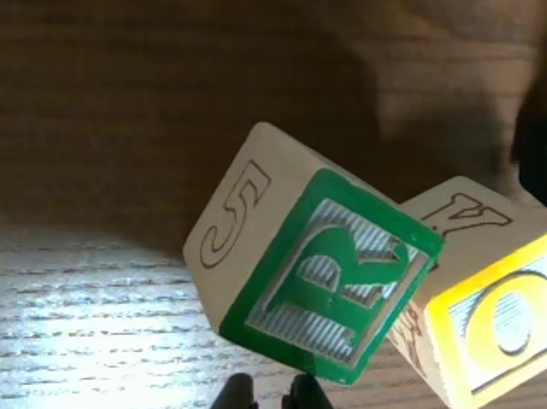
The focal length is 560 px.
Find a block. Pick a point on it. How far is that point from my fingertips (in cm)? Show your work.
Where the fingertips would meet: at (260, 406), depth ~ 9.5 cm
Block: at (306, 251), depth ~ 8.2 cm
Forward = object depth - fingertip depth = 8.2 - 9.5 = -1.3 cm
Right of the fingertips ~ 0.7 cm
Down from the fingertips ~ -2.7 cm
Distance = sqrt(forward**2 + right**2 + down**2) = sqrt((-1.3)**2 + 0.7**2 + (-2.7)**2) = 3.1 cm
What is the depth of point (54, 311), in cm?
10.6
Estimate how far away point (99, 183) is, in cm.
10.0
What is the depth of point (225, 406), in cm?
8.2
